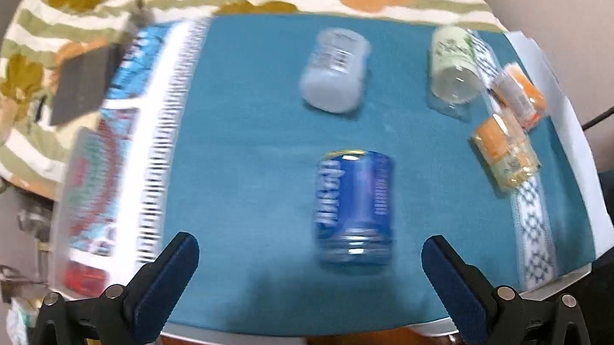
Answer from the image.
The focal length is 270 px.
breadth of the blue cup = 5.9 cm
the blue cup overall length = 8.8 cm
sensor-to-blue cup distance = 18.6 cm
